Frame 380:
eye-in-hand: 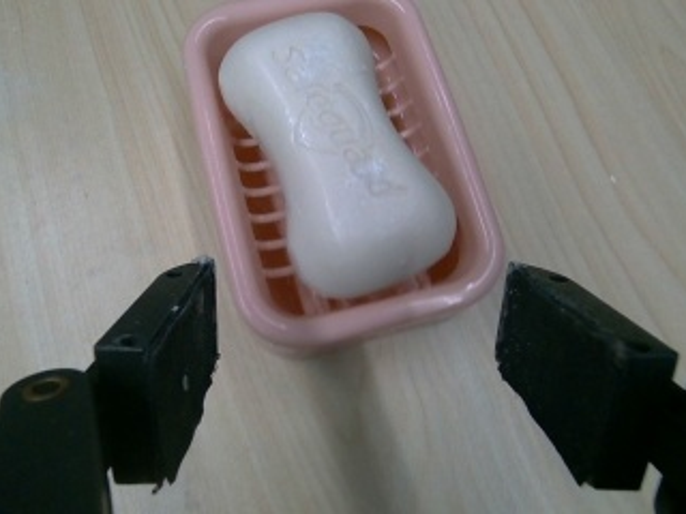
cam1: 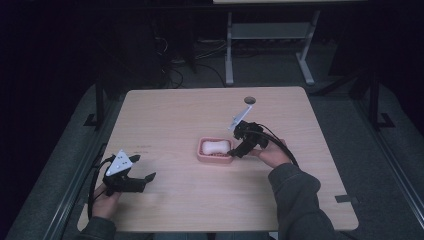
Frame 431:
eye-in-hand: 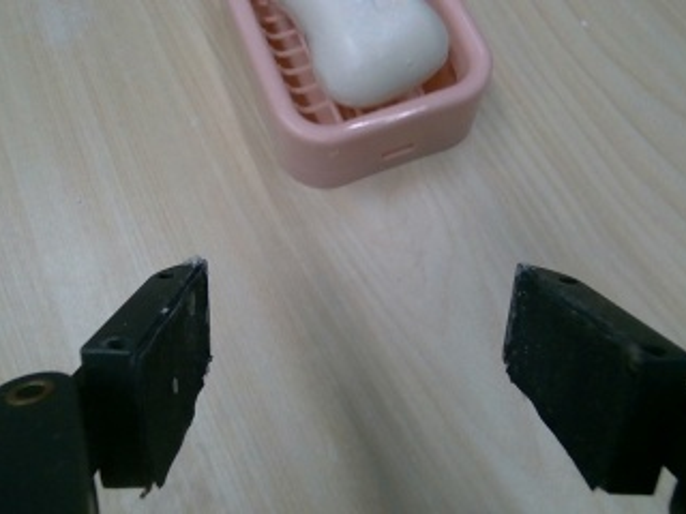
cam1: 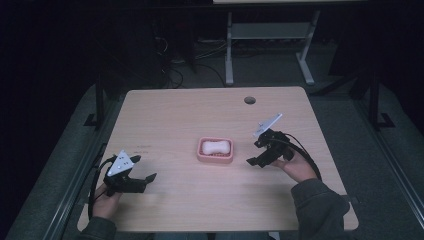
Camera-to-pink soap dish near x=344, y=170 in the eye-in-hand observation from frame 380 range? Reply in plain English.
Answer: Looking through the camera, the pink soap dish near x=344, y=170 in the eye-in-hand observation from frame 380 is about 13.4 centimetres away.
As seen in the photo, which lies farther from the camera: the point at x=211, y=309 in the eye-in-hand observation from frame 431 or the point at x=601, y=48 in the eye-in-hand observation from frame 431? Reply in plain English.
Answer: Of the point at x=211, y=309 in the eye-in-hand observation from frame 431 and the point at x=601, y=48 in the eye-in-hand observation from frame 431, the more distant from the viewpoint is the point at x=601, y=48 in the eye-in-hand observation from frame 431.
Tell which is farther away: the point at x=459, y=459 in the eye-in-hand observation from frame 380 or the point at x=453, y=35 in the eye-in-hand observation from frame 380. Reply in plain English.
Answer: As for the point at x=459, y=459 in the eye-in-hand observation from frame 380 and the point at x=453, y=35 in the eye-in-hand observation from frame 380, the farther away is the point at x=453, y=35 in the eye-in-hand observation from frame 380.
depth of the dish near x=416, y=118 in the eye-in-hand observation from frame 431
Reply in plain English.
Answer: The camera sees the dish near x=416, y=118 in the eye-in-hand observation from frame 431 at a depth of 17.2 centimetres.
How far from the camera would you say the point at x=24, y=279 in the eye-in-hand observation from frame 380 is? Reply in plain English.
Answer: Measured from the camera, the point at x=24, y=279 in the eye-in-hand observation from frame 380 is 16.0 centimetres away.
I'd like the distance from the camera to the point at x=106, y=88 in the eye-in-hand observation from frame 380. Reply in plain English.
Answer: The point at x=106, y=88 in the eye-in-hand observation from frame 380 sits 18.1 centimetres from the camera.
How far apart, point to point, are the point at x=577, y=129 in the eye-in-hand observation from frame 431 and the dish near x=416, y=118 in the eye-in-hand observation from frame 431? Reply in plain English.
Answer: Measured point to point, the point at x=577, y=129 in the eye-in-hand observation from frame 431 and the dish near x=416, y=118 in the eye-in-hand observation from frame 431 are 8.1 centimetres apart.
